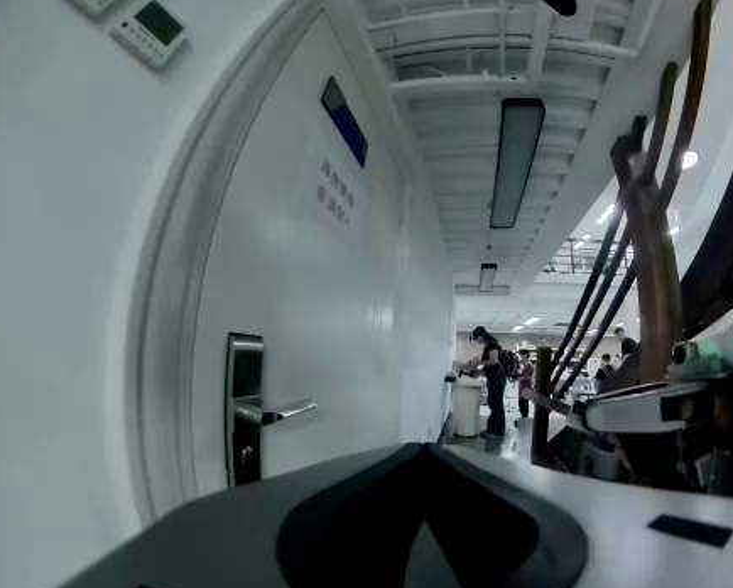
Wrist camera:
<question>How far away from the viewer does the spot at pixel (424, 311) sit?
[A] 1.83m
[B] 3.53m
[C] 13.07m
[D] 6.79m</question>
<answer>[A]</answer>
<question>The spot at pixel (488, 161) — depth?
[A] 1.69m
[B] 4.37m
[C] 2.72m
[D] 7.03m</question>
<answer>[A]</answer>
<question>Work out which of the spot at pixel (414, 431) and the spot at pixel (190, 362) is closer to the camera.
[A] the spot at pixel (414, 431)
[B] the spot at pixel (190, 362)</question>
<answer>[B]</answer>
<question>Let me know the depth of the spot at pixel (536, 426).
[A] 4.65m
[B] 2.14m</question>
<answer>[B]</answer>
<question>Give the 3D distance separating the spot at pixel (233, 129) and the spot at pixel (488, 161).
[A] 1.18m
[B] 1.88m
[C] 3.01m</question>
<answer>[B]</answer>
